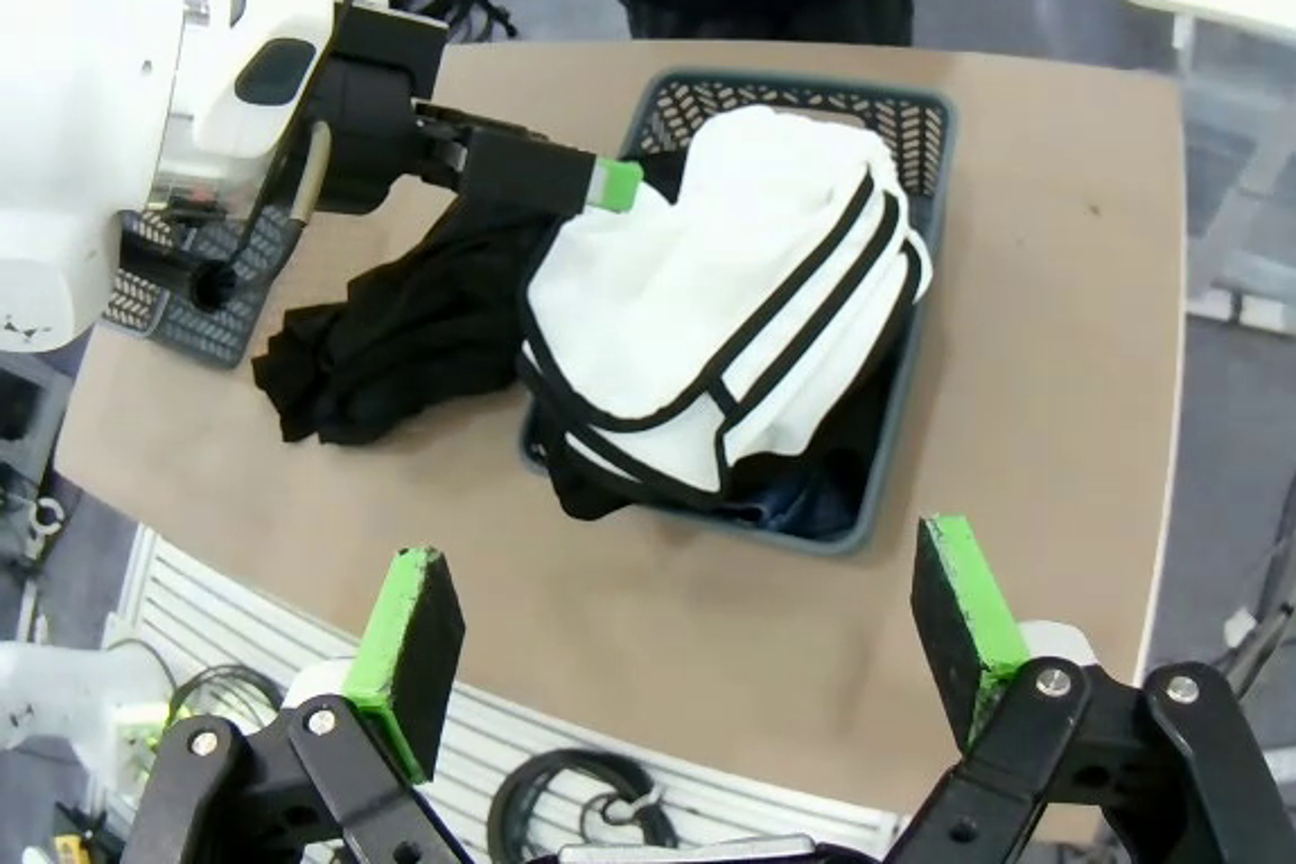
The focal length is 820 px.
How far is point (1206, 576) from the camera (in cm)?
121.8
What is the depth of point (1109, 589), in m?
0.49
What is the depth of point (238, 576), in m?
0.67
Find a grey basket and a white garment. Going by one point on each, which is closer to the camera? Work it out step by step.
Grey basket: at (915, 120), depth: about 53.6 cm
White garment: at (784, 260), depth: about 39.9 cm
Depths: 39.9 < 53.6
Closer to the camera: white garment
